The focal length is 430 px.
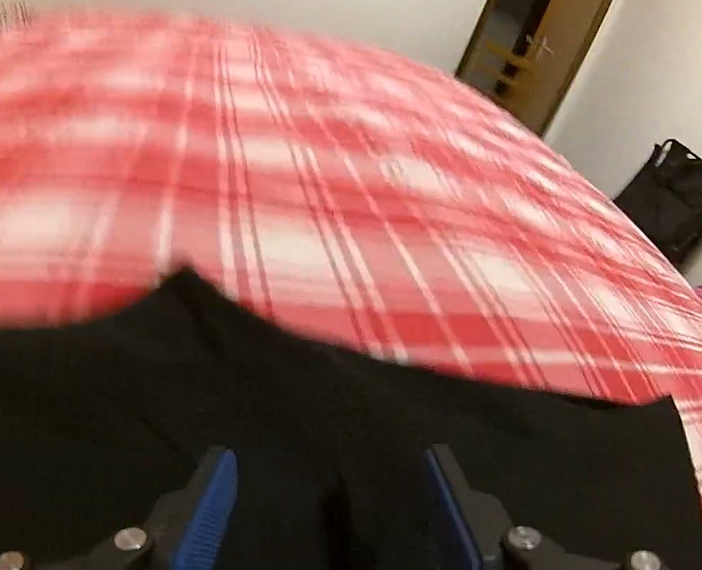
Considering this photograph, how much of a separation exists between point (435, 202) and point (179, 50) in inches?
22.95

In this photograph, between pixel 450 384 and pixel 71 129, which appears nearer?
pixel 450 384

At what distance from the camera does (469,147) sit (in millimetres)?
647

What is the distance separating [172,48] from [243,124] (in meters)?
0.410

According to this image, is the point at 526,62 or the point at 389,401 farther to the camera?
the point at 526,62

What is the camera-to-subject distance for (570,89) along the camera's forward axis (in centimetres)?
264.3

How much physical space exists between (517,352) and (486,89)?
259.3 cm

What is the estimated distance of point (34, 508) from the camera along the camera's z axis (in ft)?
0.329

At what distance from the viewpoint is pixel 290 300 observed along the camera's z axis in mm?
246

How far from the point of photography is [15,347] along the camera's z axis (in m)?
0.139

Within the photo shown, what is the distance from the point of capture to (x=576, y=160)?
2636 mm

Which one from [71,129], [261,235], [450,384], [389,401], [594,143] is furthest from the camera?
[594,143]

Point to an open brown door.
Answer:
(579,10)

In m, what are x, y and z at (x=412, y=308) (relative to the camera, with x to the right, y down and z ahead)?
(0.040, 0.015, 0.276)

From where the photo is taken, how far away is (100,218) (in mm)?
239

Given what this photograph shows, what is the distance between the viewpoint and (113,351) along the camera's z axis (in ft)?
0.510

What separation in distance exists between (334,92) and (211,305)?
0.569m

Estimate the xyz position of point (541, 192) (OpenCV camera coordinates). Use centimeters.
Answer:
(30.0, -15.4, 62.8)

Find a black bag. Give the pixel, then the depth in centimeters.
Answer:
(678, 198), 175.2 centimeters
